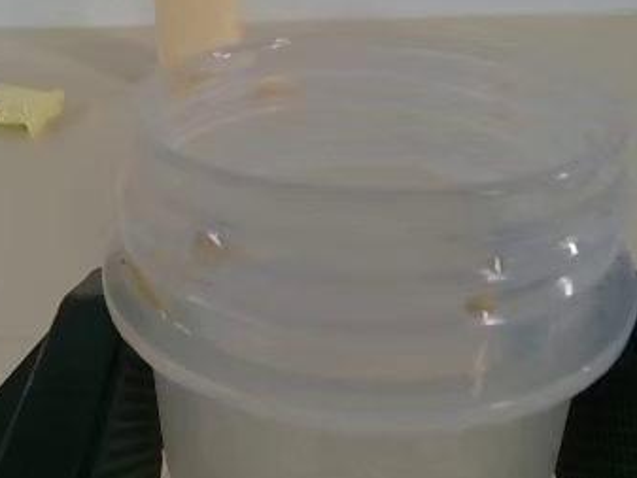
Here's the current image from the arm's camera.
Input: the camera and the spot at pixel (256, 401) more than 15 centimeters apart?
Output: no
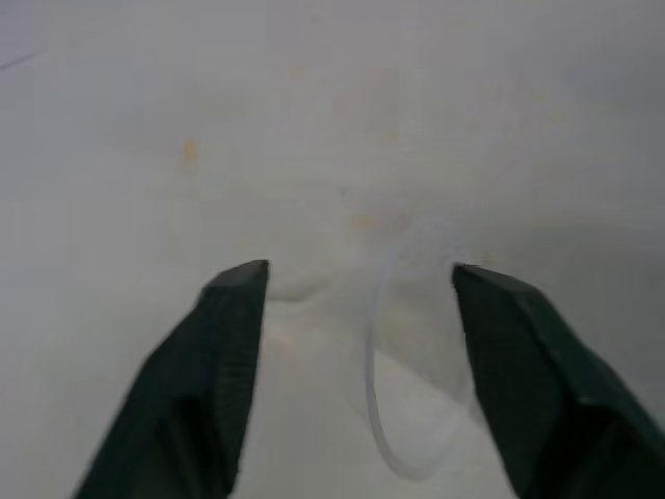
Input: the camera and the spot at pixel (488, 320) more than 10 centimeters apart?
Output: no
